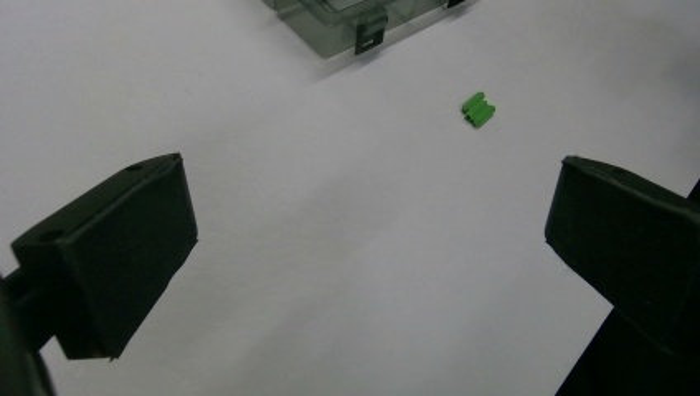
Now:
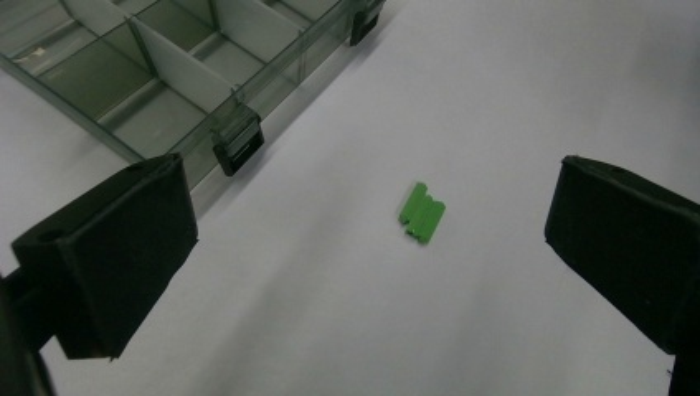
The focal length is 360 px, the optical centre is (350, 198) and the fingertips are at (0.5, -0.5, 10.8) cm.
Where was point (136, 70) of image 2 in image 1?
out of view
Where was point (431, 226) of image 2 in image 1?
[483, 119]
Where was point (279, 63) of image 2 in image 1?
out of view
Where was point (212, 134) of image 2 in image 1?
[360, 16]
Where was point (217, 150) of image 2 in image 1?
[359, 28]
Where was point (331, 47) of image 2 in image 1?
[432, 5]
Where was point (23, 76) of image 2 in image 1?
out of view
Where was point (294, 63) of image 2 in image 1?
[408, 9]
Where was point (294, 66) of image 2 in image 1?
[408, 11]
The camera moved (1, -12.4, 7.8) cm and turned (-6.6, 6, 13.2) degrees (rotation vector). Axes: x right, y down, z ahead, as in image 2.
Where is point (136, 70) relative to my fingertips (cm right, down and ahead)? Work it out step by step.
Same point in image 1: out of view, so can't triangulate
Depth by eye ≈ 18.4 cm
Right of the camera ≈ -11.1 cm
Down from the camera ≈ -6.6 cm
From the fingertips = (right, down, depth) − fingertips = (-11.1, -6.6, 18.4) − (0.5, -0.5, 10.8) = (-11.6, -6.1, 7.6) cm
Is that point where the fingertips would close? no
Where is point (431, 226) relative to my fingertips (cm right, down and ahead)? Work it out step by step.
Same point in image 1: (483, 119)
Lens distortion: small
With the camera's turn undone = (483, 119) rotated by (6.6, -6, -13.2) degrees = (420, 53)
Shift in y = 53 − 226 = -173 px
Pixels from centre = 53 − 198 = -145 px
Depth = (focal length × move down − pixels from centre × move ahead) / shift = (360 × (-12.4) − (-145) × 7.8) / (-173) = (-4464 − (-1131)) / (-173) = -3333 / (-173) = 19.3 cm
Right of the camera = (x − centre x) × depth / focal length = (431 − 350) × 19.3 / 360 = 4.3 cm
Down from the camera = (y − centre y) × depth / focal length = (226 − 198) × 19.3 / 360 = 1.5 cm
From the fingertips = (right, down, depth) − fingertips = (4.3, 1.5, 19.3) − (0.5, -0.5, 10.8) = (3.8, 2.0, 8.5) cm
Is that point where the fingertips would close? no
